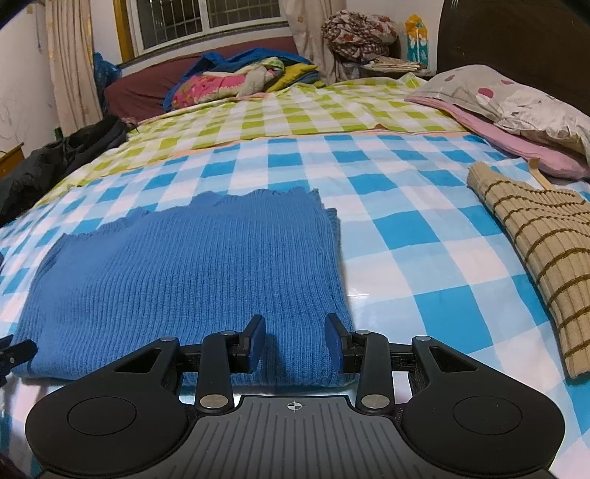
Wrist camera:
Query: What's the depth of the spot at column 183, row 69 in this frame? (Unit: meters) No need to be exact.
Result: The spot at column 183, row 69 sits about 1.55 m away.
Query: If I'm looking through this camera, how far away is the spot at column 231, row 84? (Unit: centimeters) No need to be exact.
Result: 139 cm or so.
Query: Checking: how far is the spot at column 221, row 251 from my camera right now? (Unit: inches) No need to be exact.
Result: Close to 9 in.
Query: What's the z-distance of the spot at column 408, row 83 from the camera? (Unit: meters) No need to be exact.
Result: I'd estimate 1.02 m.
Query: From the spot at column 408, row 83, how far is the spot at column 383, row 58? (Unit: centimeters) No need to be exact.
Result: 41 cm or so.
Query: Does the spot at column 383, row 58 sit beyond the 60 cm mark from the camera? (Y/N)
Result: Y
